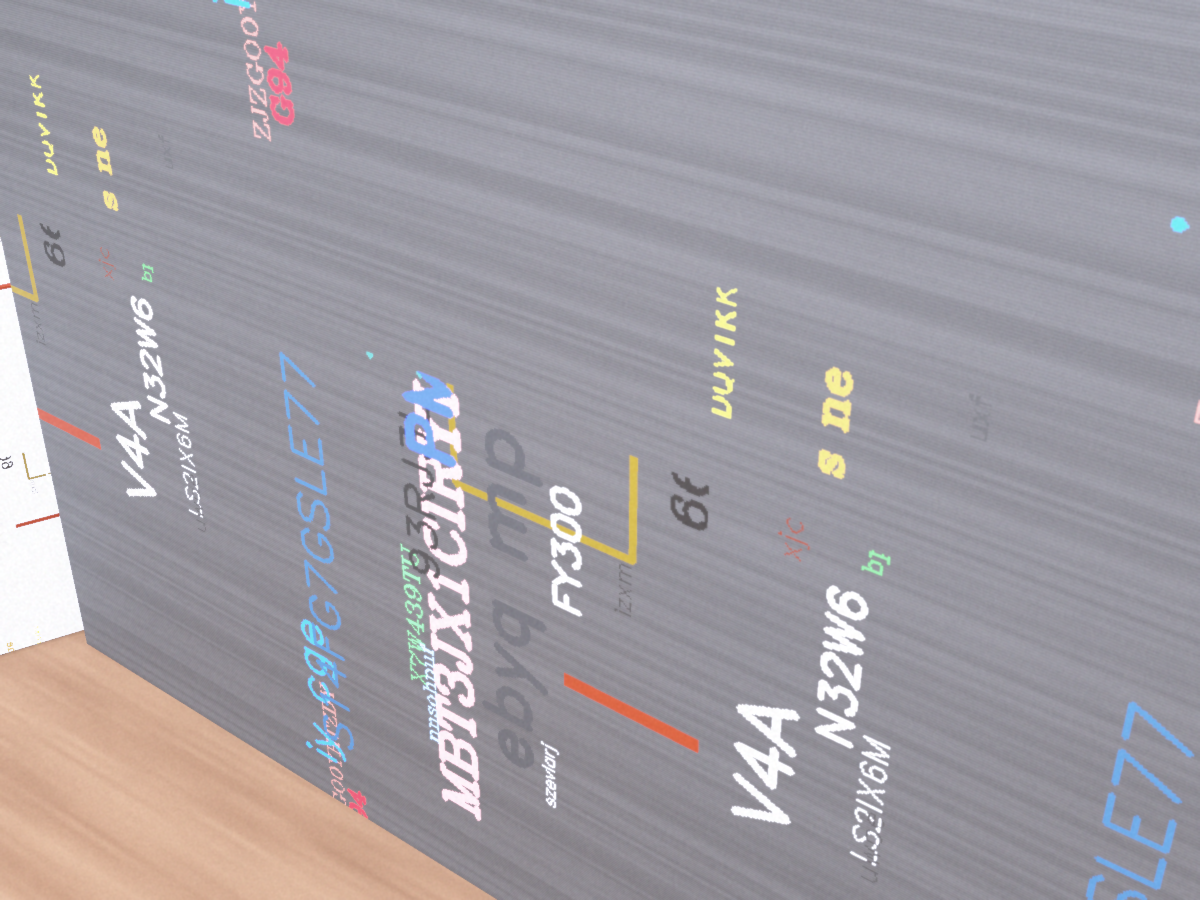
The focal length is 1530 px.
is the point at (417,504) nearer to camera compared to the point at (191,630)
yes
For this image, determine the depth of the point at (302,380).
0.262 metres
closest to cam between the point at (364,274) and the point at (843,554)?
the point at (843,554)
Measured from the camera, is the point at (1105,246) farther than the point at (517,363)?
no
how far away is the point at (417,504) from the point at (302,380)
0.030 metres
